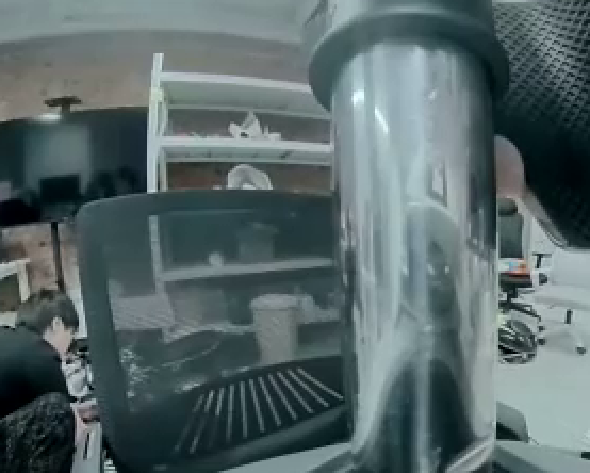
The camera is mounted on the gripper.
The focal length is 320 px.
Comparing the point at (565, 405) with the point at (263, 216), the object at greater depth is the point at (565, 405).
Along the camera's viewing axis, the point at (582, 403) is 113.7 centimetres out.
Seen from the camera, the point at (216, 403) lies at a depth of 54.2 centimetres.
